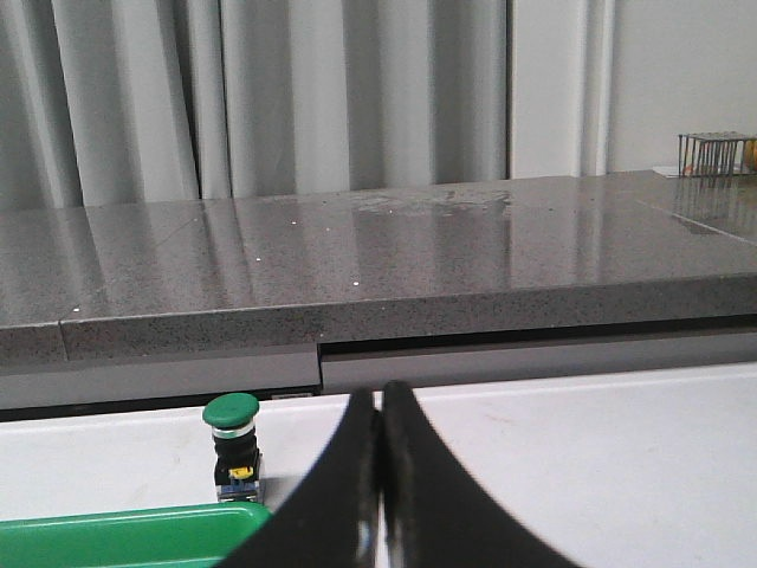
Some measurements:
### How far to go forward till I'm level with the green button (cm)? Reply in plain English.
24.3 cm.

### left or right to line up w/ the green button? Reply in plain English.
Confirmed: left.

